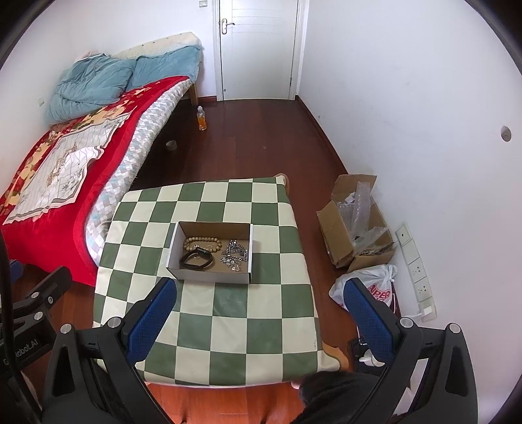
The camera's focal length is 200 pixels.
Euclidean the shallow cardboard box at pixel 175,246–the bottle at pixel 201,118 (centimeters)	153.6
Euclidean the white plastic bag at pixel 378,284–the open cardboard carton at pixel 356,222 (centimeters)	38.4
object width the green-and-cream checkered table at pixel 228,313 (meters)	0.076
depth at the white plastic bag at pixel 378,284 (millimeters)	657
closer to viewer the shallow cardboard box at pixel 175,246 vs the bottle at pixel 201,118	shallow cardboard box
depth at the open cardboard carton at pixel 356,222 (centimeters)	95.4
